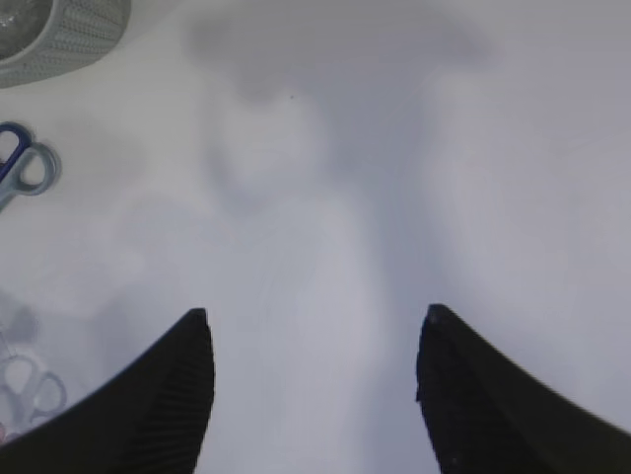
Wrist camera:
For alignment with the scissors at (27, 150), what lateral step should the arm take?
left by 18.2 cm
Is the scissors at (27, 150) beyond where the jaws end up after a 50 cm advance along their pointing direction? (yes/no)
no
